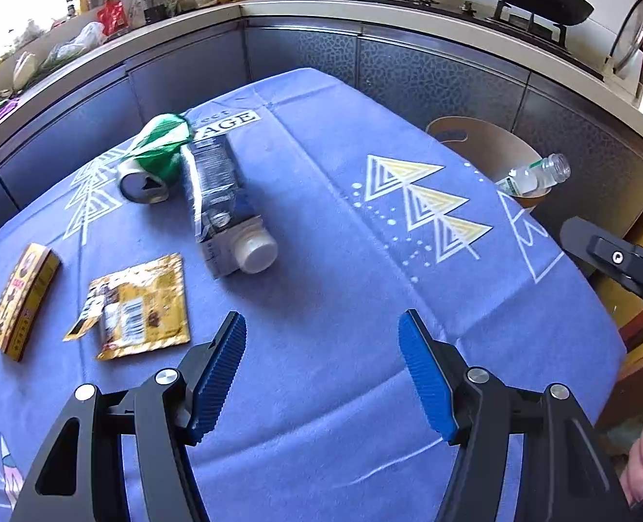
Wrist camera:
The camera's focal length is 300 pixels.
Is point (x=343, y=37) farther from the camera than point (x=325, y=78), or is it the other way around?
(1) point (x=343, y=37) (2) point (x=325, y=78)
(1)
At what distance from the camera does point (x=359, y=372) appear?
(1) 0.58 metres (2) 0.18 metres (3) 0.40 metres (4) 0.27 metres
(2)
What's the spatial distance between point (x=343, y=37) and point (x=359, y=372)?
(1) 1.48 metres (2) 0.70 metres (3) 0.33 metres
(2)
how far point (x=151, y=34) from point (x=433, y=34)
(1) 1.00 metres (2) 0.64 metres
(2)
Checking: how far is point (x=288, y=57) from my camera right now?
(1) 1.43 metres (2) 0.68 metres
(2)
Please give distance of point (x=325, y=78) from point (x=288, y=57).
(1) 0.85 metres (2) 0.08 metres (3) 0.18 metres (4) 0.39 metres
(4)
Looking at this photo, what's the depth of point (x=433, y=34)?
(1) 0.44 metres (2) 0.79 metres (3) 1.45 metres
(1)
